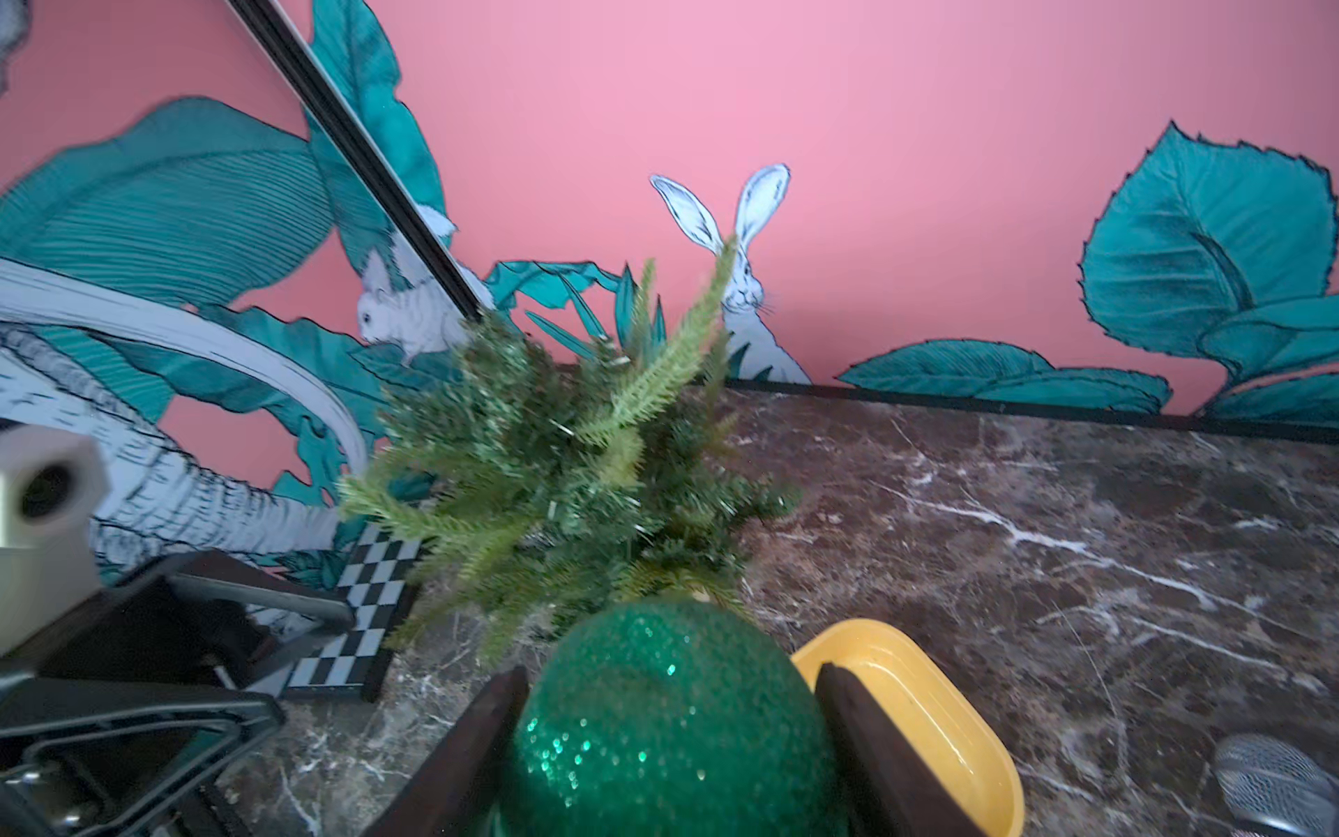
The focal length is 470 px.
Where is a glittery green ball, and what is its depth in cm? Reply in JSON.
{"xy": [671, 734], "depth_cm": 6.5}
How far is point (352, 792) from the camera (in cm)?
53.2
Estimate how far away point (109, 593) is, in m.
0.199
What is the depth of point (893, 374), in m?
0.621
